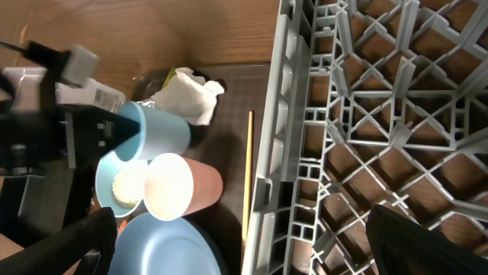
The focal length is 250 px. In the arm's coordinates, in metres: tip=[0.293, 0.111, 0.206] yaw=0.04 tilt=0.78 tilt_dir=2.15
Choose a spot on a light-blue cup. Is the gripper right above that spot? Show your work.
Light-blue cup: at (163, 137)
Spot straight below the gripper: (328, 204)
Error right in the image ≈ -0.189 m
Error up in the image ≈ 0.083 m
Image right, in the arm's axes = (cos(yaw), sin(yaw)) = (cos(0.04), sin(0.04)) = (0.999, 0.040)
Image up, in the arm's axes = (-sin(yaw), cos(yaw)) = (-0.040, 0.999)
Move = error right × image right + error up × image up = -0.189 × (0.999, 0.040) + 0.083 × (-0.040, 0.999) = (-0.192, 0.075) m
New position = tip + move = (0.293, 0.111) + (-0.192, 0.075) = (0.101, 0.186) m
Length of the move = √((-0.192)² + 0.075²) = 0.206 m
Lined up (within 0.02 m)? 0.206 ≥ 0.02, so no
